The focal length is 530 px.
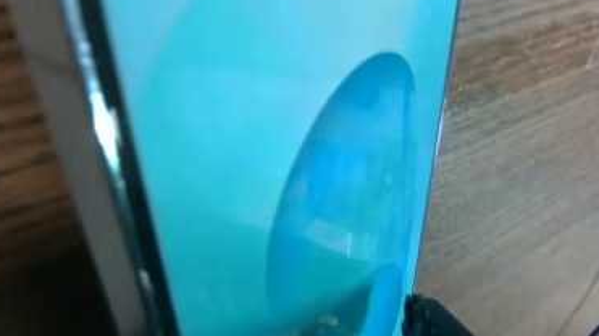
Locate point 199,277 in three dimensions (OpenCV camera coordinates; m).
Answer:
(-0.013, 0.014, 0.071)

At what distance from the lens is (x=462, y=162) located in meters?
0.129

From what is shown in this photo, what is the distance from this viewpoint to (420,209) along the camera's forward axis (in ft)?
0.349

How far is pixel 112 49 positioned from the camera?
0.051 metres

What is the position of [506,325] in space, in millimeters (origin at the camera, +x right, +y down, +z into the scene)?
(84, 64, 214)

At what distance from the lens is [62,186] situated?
0.072m

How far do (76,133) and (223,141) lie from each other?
1.7 centimetres

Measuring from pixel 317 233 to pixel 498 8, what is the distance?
2.43 inches

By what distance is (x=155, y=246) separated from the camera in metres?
0.064

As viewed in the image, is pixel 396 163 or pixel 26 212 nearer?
pixel 26 212

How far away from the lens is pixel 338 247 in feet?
0.303

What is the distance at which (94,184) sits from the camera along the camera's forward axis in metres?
0.063

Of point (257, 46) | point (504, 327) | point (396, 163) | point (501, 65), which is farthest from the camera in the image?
point (504, 327)

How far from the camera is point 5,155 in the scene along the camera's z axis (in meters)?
0.066

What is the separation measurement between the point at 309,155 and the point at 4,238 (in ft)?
0.140

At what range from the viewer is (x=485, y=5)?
103mm

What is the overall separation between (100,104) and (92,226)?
25 mm

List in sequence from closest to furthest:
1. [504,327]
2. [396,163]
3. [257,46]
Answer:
[257,46], [396,163], [504,327]

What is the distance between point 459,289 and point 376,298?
6.8cm

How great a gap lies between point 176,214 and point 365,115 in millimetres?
33

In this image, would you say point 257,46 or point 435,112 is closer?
point 257,46

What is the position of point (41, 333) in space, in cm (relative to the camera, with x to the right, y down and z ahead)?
(-4.0, 2.5, 8.3)

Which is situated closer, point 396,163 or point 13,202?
point 13,202
